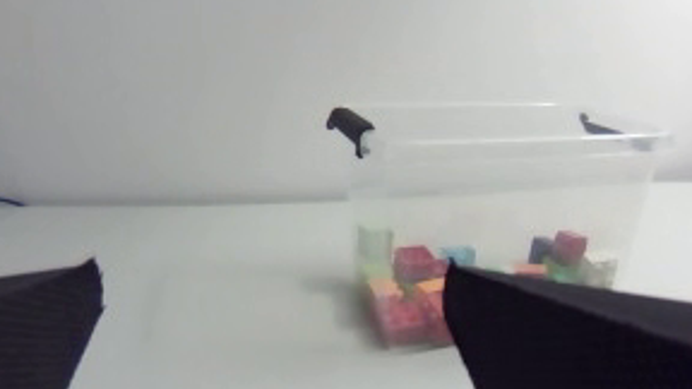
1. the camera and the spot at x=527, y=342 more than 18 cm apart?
no
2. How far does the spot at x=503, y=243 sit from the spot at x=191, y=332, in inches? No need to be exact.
11 in
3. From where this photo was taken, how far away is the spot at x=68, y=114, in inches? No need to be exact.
28 in
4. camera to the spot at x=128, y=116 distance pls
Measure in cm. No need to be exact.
74 cm
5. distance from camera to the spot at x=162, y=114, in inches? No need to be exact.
29 in
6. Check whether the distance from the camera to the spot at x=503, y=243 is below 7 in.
no
